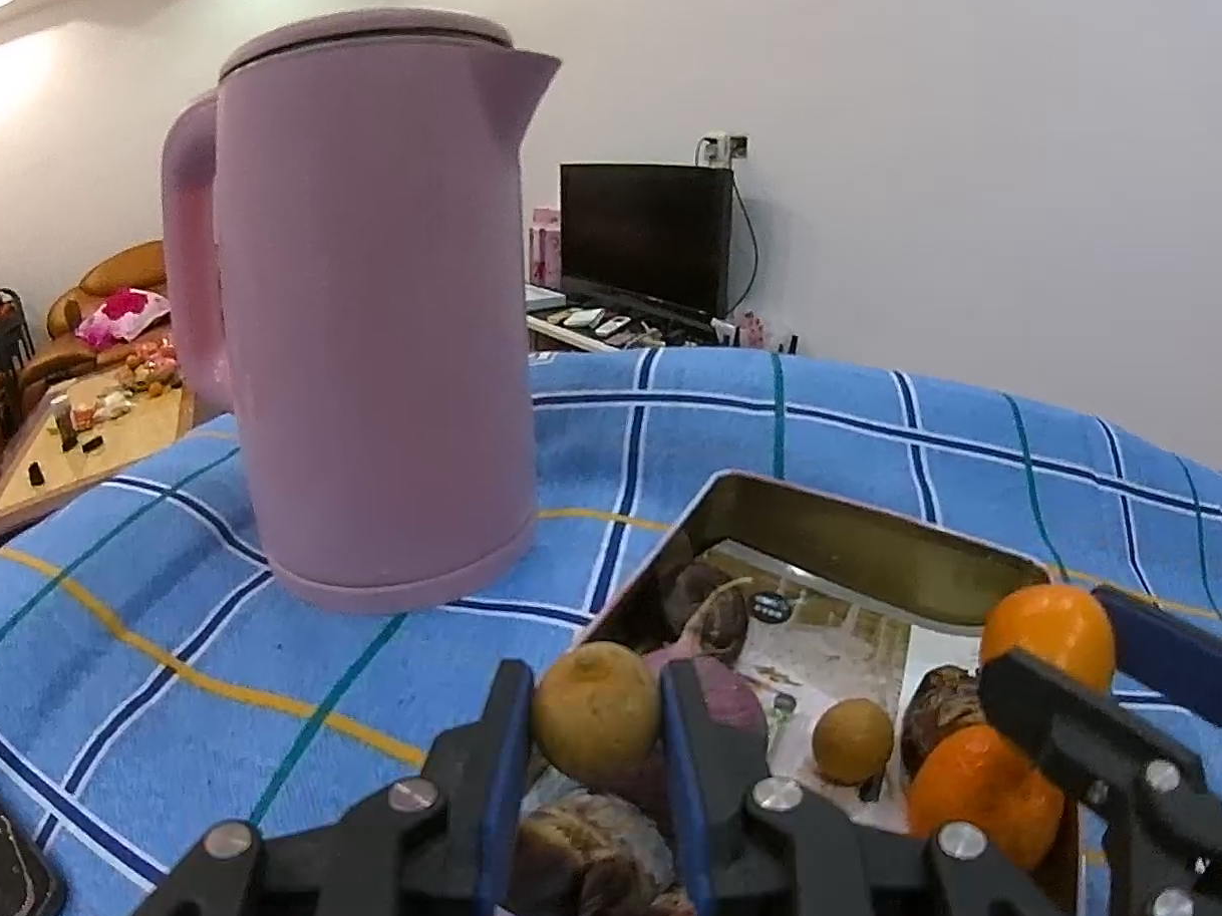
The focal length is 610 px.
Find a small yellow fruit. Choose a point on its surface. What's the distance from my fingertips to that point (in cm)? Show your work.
Where the fingertips would meet: at (595, 684), depth ≈ 13.1 cm
Small yellow fruit: at (593, 718), depth ≈ 10.3 cm
Ahead = object depth - fingertip depth = 10.3 - 13.1 = -2.8 cm
Right of the fingertips ≈ 0.0 cm
Down from the fingertips ≈ -0.1 cm
Straight-line distance = √(ahead² + right² + down²) = √((-2.8)² + 0.0² + (-0.1)²) = 2.8 cm
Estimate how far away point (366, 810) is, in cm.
7.3
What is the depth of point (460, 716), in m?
0.193
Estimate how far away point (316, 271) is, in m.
0.175
